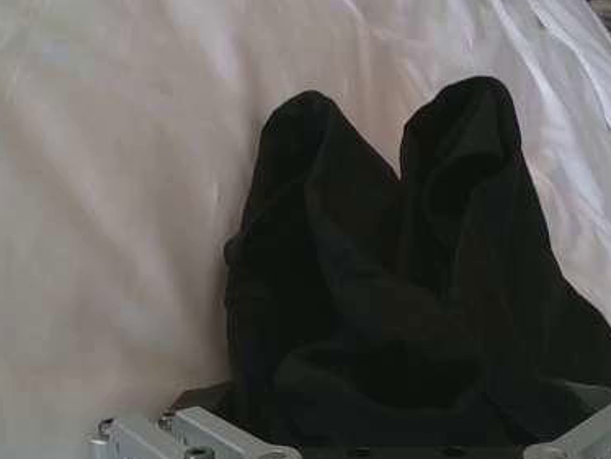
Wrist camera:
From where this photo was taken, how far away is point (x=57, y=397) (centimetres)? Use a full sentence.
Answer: Point (x=57, y=397) appears at a camera distance of 16.7 cm.
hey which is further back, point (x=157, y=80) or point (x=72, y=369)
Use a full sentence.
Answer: Of the pair point (x=157, y=80) and point (x=72, y=369), the one farther out is point (x=157, y=80).
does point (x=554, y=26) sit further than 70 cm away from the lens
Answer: yes
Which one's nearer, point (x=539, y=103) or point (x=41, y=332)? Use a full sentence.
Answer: Between point (x=539, y=103) and point (x=41, y=332), the one that comes first in depth is point (x=41, y=332).
